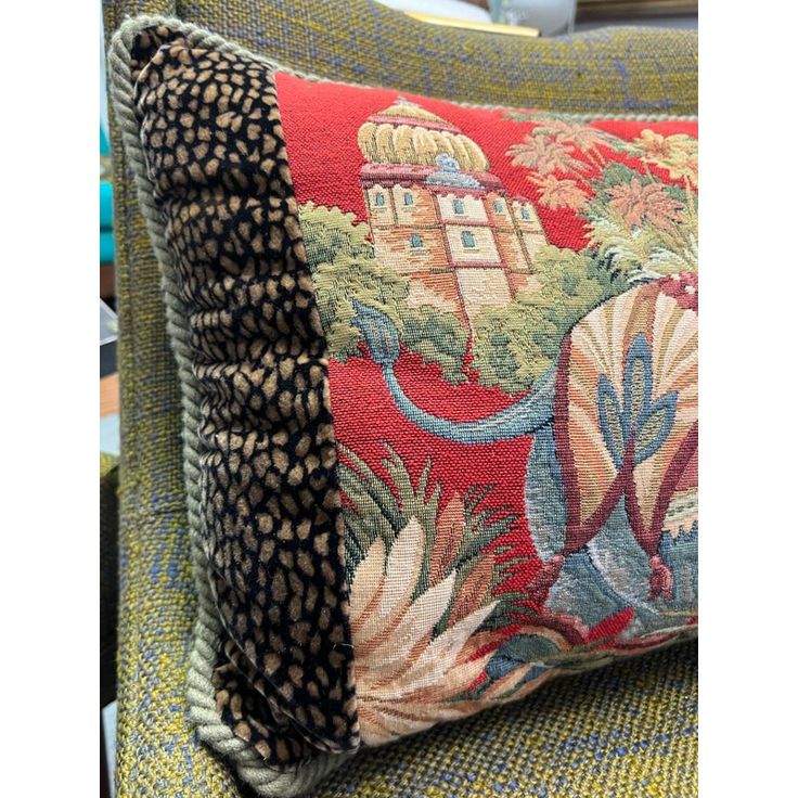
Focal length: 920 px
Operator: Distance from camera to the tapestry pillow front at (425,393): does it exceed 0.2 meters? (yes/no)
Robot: yes
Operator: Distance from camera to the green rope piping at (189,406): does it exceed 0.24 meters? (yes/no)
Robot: yes
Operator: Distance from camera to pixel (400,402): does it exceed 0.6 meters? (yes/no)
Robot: no
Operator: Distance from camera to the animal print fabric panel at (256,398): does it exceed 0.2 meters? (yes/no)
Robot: yes
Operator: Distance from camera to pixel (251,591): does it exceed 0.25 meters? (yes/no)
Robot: yes
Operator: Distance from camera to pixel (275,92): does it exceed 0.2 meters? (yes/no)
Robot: yes
